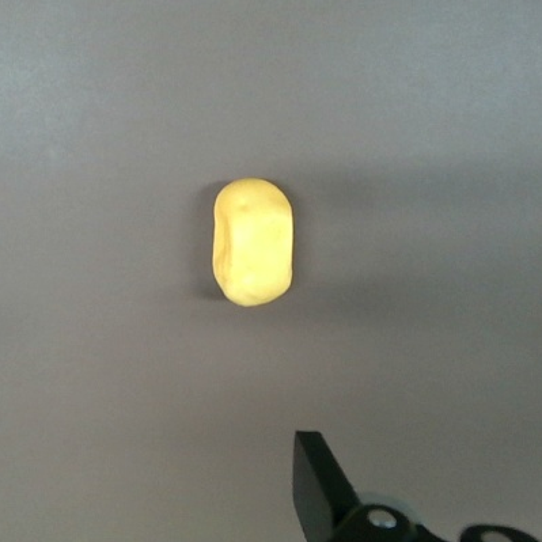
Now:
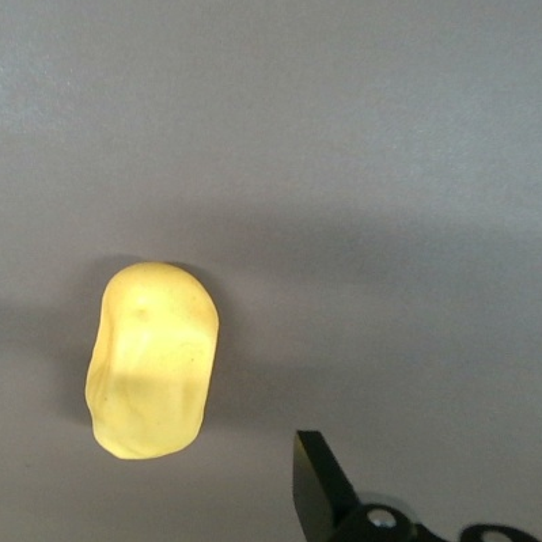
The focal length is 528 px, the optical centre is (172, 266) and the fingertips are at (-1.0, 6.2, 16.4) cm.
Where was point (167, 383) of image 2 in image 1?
[266, 247]
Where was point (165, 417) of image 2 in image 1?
[268, 269]
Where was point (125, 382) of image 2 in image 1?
[241, 251]
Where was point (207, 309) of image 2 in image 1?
[283, 199]
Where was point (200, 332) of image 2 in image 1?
[281, 213]
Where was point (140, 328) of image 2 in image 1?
[245, 216]
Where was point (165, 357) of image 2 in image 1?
[263, 232]
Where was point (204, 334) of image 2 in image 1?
[284, 214]
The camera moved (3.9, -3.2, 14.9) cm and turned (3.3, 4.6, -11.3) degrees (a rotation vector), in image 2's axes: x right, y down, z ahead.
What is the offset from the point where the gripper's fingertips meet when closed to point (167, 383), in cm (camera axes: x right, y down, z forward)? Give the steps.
Same point in image 1: (266, 247)
Lens distortion: small
Without the rotation = (266, 247) rotated by (-3.3, -4.6, 11.3) degrees = (222, 292)
Shift in y = 292 - 383 = -91 px
Pixels from centre = 292 - 266 = 26 px
Depth = (focal length · move down - pixels from centre · move ahead) / shift = (528 · (-3.2) - 26 · 14.9) / (-91) = (-1689.6 - 387.4) / (-91) = -2077 / (-91) = 22.8 cm
Right of the camera = (x - centre x) · depth / focal length = (167 - 172) · 22.8 / 528 = -0.2 cm
Down from the camera = (y - centre y) · depth / focal length = (383 - 266) · 22.8 / 528 = 5.1 cm
From the fingertips = (right, down, depth) - fingertips = (-0.2, 5.1, 22.8) - (-1.0, 6.2, 16.4) = (0.8, -1.1, 6.4) cm
Is that point where the fingertips would close? no
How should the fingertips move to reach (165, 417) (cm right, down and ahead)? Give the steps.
Same point in image 1: (268, 269)
Lens distortion: small
Without the rotation = (268, 269) rotated by (-3.3, -4.6, 11.3) degrees = (220, 314)
Shift in y = 314 - 417 = -103 px
Pixels from centre = 314 - 266 = 48 px
Depth = (focal length · move down - pixels from centre · move ahead) / shift = (528 · (-3.2) - 48 · 14.9) / (-103) = (-1689.6 - 715.2) / (-103) = -2404.8 / (-103) = 23.3 cm
Right of the camera = (x - centre x) · depth / focal length = (165 - 172) · 23.3 / 528 = -0.3 cm
Down from the camera = (y - centre y) · depth / focal length = (417 - 266) · 23.3 / 528 = 6.7 cm
From the fingertips = (right, down, depth) - fingertips = (-0.3, 6.7, 23.3) - (-1.0, 6.2, 16.4) = (0.7, 0.5, 6.9) cm
Is that point where the fingertips would close? no
